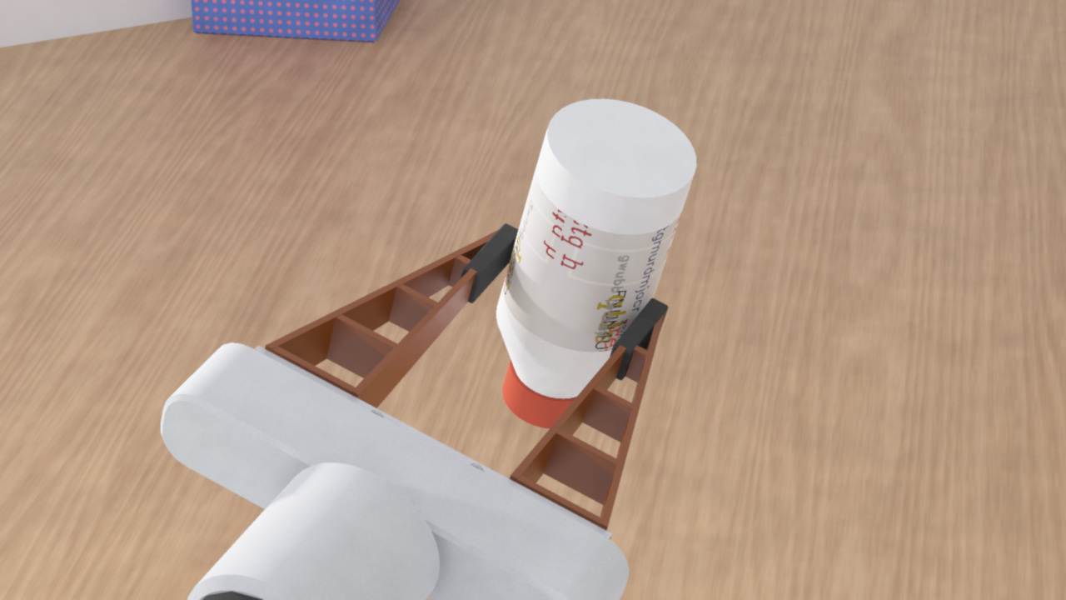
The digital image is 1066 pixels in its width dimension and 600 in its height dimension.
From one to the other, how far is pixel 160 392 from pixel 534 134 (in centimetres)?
70.9

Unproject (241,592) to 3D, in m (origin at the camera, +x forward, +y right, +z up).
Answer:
(0.725, -0.078, -0.078)

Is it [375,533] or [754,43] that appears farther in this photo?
[754,43]

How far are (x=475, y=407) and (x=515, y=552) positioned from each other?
179.8 cm

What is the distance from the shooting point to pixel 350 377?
261.8cm

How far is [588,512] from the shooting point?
79.0 centimetres

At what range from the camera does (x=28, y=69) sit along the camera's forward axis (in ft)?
10.926

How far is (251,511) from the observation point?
2398 millimetres

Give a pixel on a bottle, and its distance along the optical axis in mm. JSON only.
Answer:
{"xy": [588, 247], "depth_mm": 845}

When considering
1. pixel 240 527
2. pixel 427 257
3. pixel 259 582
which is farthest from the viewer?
pixel 427 257

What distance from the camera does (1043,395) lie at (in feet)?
8.448

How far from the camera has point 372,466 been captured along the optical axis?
30.69 inches

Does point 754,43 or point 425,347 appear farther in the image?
point 754,43

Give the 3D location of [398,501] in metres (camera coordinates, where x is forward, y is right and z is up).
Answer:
(0.758, -0.037, -0.056)

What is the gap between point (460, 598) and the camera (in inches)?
30.58

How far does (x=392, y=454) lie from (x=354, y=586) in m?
0.060

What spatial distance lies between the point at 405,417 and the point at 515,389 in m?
1.646

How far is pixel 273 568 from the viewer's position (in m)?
0.728
